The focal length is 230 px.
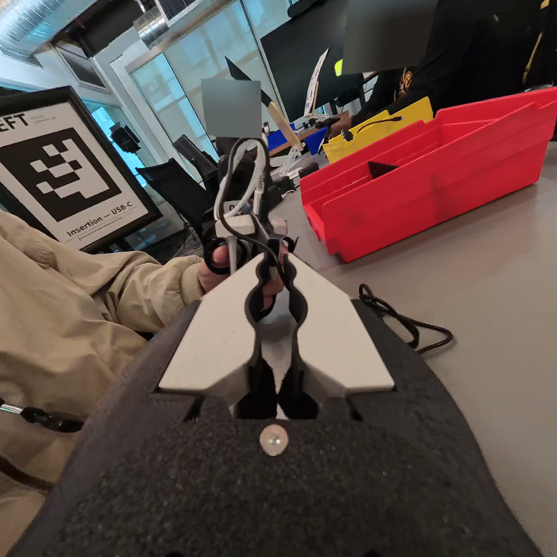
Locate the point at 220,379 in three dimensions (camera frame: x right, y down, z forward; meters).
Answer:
(-0.016, 0.028, 0.065)

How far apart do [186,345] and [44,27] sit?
4298 millimetres

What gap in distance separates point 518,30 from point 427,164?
115.7 cm

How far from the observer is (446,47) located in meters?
0.841

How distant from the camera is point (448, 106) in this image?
0.946m

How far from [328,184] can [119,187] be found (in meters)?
0.508

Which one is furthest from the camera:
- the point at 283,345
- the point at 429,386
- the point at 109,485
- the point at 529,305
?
the point at 283,345

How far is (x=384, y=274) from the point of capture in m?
0.297

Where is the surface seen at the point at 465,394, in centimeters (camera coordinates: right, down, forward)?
(13.0, 8.1, 16.2)

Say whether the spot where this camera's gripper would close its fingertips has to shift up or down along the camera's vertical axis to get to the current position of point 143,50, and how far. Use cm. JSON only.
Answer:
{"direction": "up", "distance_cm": 382.1}

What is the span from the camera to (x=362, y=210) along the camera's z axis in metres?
0.301

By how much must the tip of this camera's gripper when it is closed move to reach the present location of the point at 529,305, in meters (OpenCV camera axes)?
(0.205, 0.037, 0.038)

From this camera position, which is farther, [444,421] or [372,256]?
[372,256]

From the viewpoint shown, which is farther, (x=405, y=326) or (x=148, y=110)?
(x=148, y=110)

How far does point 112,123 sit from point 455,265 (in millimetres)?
5560

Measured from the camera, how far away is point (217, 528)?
3.9 cm

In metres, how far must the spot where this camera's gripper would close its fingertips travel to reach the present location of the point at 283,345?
0.155

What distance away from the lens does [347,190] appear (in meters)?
0.476

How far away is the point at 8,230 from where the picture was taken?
31.2cm

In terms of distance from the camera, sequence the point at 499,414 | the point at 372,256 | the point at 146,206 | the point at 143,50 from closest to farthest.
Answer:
the point at 499,414, the point at 372,256, the point at 146,206, the point at 143,50

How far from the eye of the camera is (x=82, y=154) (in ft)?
1.733

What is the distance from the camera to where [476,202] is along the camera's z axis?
12.30 inches

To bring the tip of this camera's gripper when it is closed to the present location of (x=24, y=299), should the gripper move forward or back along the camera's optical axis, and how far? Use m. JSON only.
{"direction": "forward", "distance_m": 0.127}

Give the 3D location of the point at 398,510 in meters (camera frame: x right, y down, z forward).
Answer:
(0.021, 0.040, 0.040)

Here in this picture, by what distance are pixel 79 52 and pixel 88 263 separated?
17.914ft

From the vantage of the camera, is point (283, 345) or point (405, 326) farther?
point (283, 345)

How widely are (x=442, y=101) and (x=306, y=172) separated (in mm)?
637
